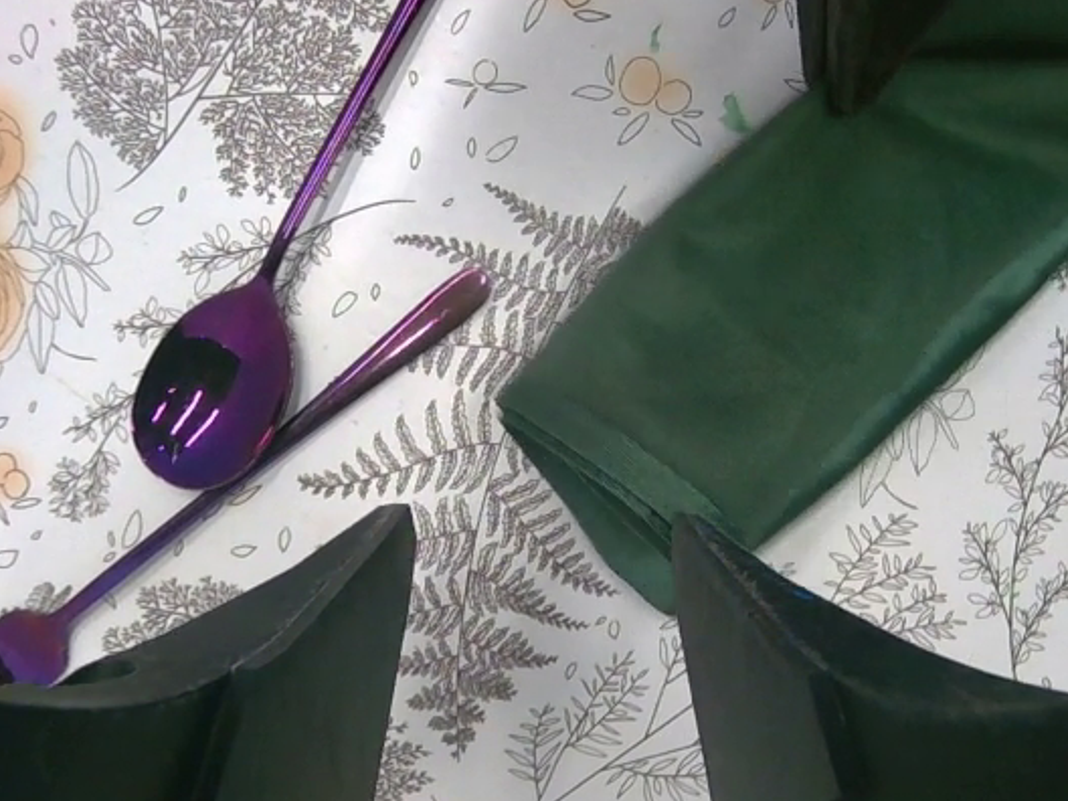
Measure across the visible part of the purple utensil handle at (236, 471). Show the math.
Physical span ~ 15.5 cm
Edge pixels: (52, 614), (487, 277)
Apparent span = sqrt((487 - 52)**2 + (614 - 277)**2) = 550 px
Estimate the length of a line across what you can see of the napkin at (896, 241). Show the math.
Physical span ~ 7.3 cm
Edge pixels: (773, 119), (991, 336)
Apparent span = sqrt((991 - 773)**2 + (336 - 119)**2) = 308 px
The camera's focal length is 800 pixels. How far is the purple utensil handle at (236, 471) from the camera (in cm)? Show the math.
Depth = focal length * physical span / apparent span = 800 * 15.5 / 550 = 22.5 cm
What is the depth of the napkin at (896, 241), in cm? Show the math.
Depth = focal length * physical span / apparent span = 800 * 7.3 / 308 = 19.0 cm
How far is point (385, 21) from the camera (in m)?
0.212
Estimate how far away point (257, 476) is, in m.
0.220
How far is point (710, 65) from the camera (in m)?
0.211
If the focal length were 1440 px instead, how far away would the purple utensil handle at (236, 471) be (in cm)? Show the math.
Depth = focal length * physical span / apparent span = 1440 * 15.5 / 550 = 40.6 cm
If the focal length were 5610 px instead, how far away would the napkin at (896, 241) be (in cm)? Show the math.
Depth = focal length * physical span / apparent span = 5610 * 7.3 / 308 = 133.0 cm
